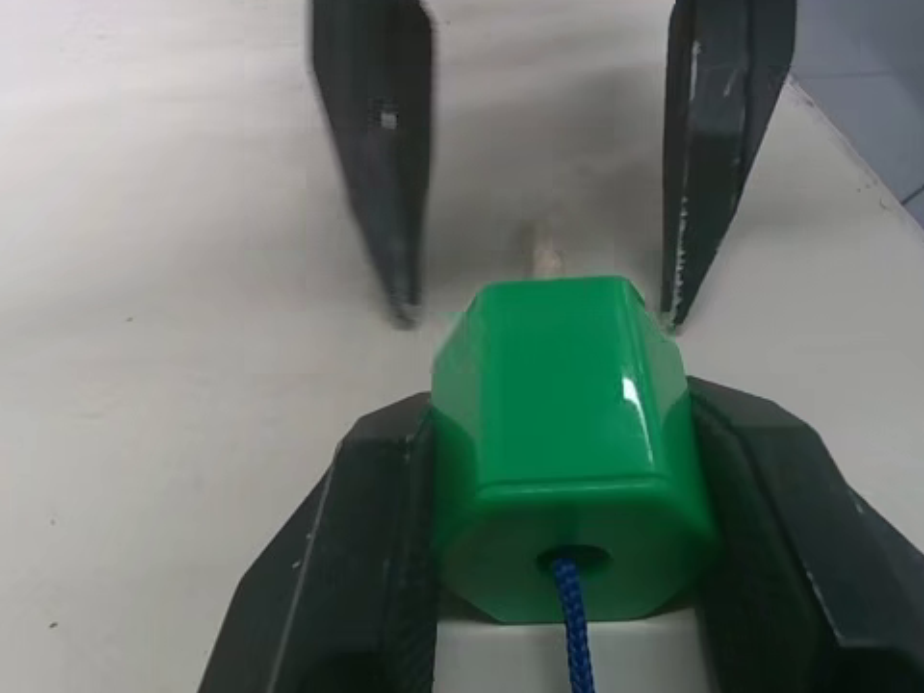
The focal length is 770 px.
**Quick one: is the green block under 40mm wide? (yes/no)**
yes

